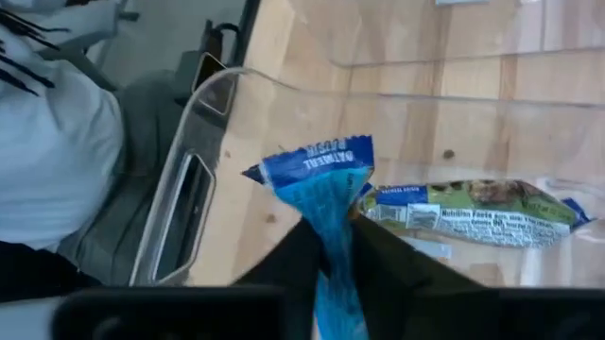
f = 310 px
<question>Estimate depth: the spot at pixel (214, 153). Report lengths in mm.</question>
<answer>283</answer>
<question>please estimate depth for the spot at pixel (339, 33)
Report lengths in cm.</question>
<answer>27</answer>
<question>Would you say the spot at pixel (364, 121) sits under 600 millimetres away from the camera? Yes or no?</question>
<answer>Yes</answer>
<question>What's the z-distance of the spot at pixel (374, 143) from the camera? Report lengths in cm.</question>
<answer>23</answer>
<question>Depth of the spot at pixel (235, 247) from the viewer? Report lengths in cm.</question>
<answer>25</answer>
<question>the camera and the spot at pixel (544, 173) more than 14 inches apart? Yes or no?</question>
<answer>No</answer>
